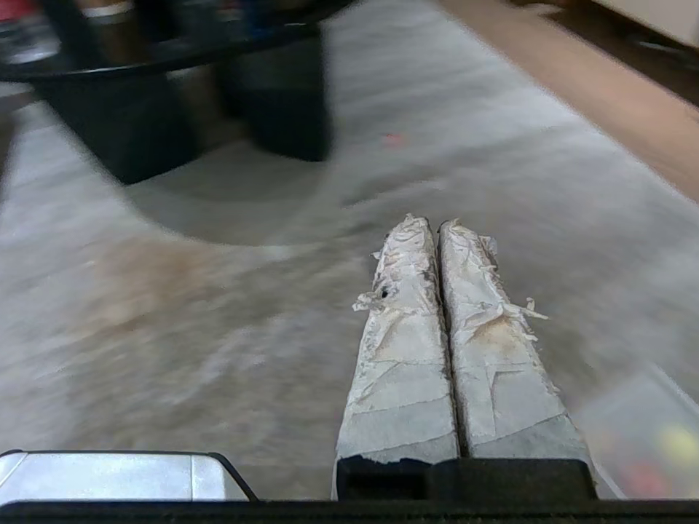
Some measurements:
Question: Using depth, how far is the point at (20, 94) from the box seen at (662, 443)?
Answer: 79.4in

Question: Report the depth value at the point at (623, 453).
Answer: 23.5in

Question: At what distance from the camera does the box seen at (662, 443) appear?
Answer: 23.4in

